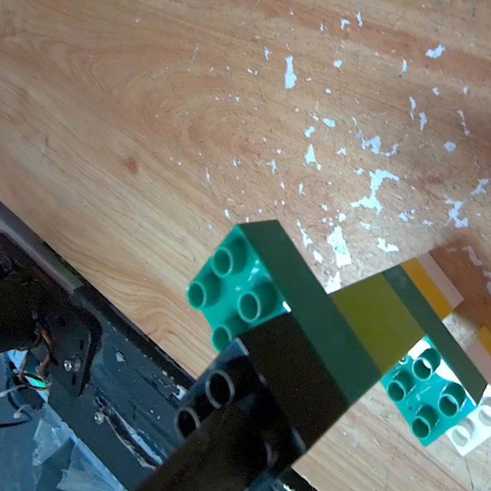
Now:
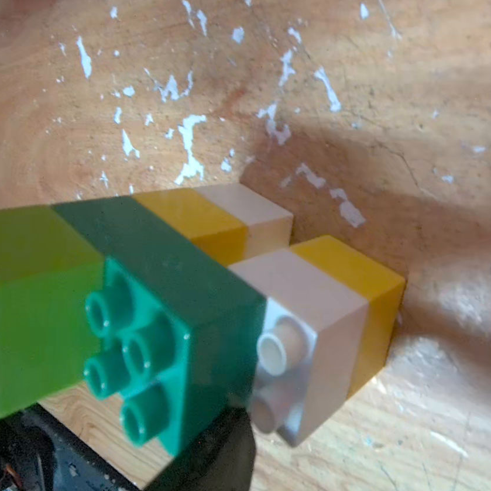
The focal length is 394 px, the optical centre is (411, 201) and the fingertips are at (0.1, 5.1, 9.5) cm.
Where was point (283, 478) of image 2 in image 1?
[370, 422]
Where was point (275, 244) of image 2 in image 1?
[453, 304]
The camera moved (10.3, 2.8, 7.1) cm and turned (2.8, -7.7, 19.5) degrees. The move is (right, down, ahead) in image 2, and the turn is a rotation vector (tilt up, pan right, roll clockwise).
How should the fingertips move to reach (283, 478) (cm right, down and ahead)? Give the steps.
Same point in image 1: (370, 422)
Lens distortion: small
Without the rotation = (370, 422) rotated by (-2.8, 7.7, -19.5) degrees = (504, 442)
Parallax in x = 504 - 283 = 221 px
Pixels from centre = 504 - 411 = 93 px
Depth = (focal length * move right - pixels from centre * move ahead) / parallax = (394 * 10.3 - 93 * 7.1) / 221 = (4058.2 - 660.3) / 221 = 3397.9 / 221 = 15.4 cm
Right of the camera: about -5.0 cm
Down from the camera: about 10.1 cm
From the fingertips = (right, down, depth) - fingertips = (-5.0, 10.1, 15.4) - (0.1, 5.1, 9.5) = (-5.1, 5.0, 5.9) cm
Is that point where the fingertips would close? no
